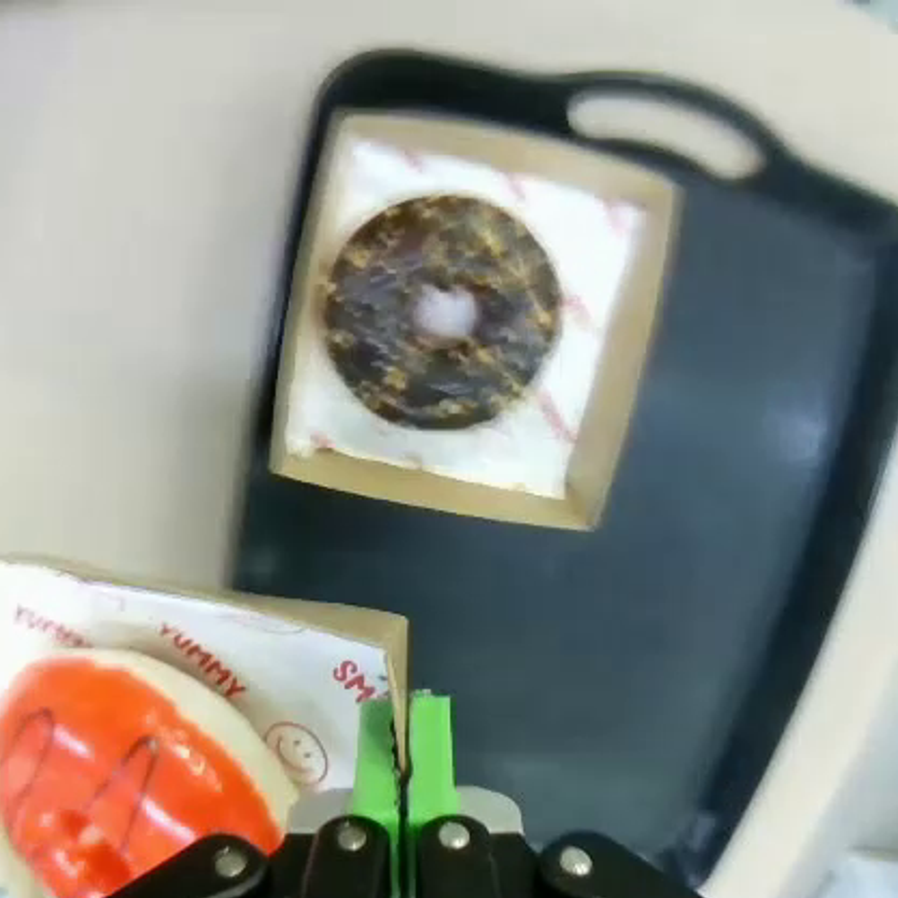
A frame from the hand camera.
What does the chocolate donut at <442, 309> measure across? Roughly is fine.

9cm

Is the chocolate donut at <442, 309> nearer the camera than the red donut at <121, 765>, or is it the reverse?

the red donut

